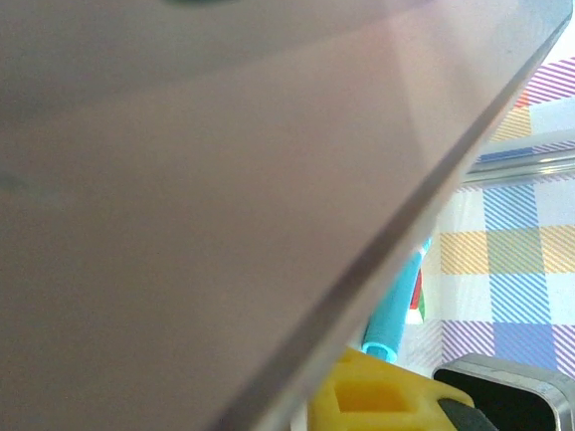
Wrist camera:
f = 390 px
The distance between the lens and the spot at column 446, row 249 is 79.6 cm.
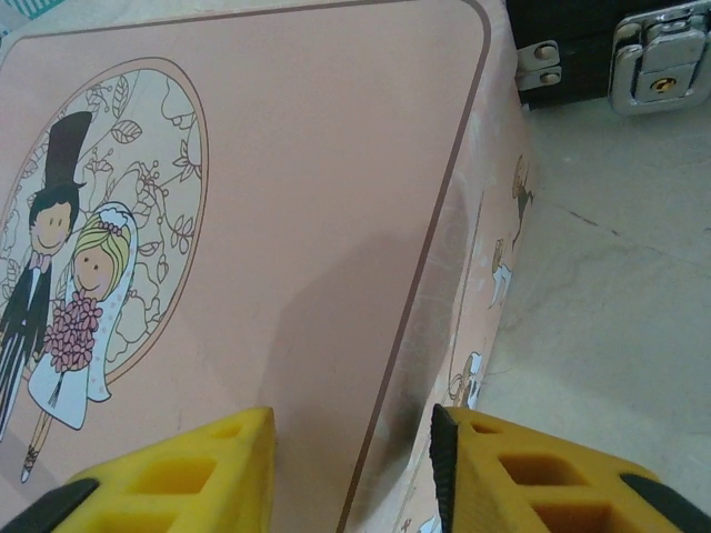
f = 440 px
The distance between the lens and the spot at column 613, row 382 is 13.8 cm.
